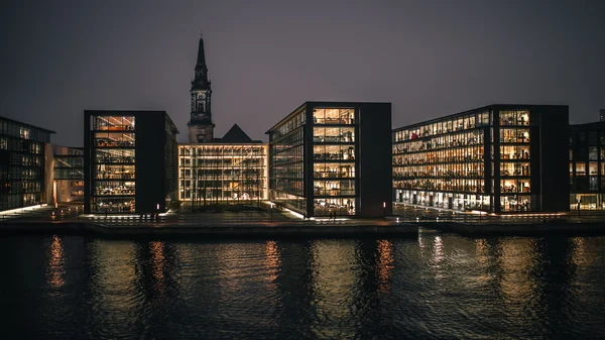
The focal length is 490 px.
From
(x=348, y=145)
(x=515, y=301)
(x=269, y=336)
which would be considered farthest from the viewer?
(x=348, y=145)

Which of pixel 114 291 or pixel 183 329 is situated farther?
pixel 114 291

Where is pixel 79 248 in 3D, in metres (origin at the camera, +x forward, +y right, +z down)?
(52.69, -23.84, 8.39)

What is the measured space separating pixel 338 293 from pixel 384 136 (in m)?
39.3

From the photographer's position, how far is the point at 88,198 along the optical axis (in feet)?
249

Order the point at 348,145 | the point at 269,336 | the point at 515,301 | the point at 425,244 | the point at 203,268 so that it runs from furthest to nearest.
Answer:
the point at 348,145
the point at 425,244
the point at 203,268
the point at 515,301
the point at 269,336

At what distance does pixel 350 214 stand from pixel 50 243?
38.9 meters

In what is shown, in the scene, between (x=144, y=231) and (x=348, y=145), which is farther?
(x=348, y=145)

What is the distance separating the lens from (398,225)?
201ft

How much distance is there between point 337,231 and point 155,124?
3560cm

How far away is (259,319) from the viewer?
3083 centimetres

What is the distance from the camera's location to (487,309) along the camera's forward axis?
32625mm

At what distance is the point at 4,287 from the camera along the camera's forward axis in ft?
124

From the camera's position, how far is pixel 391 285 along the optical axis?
127ft

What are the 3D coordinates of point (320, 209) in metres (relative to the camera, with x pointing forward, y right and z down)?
(71.88, 2.57, 5.73)

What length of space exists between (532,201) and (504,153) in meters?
8.74

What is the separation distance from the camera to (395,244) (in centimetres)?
5500

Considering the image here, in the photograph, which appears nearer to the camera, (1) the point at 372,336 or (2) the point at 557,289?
(1) the point at 372,336

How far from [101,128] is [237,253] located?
39060mm

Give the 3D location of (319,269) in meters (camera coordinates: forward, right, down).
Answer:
(42.97, 1.45, 8.69)

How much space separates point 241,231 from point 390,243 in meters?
18.0

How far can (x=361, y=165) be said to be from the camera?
235 ft

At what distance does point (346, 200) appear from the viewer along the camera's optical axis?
7212cm
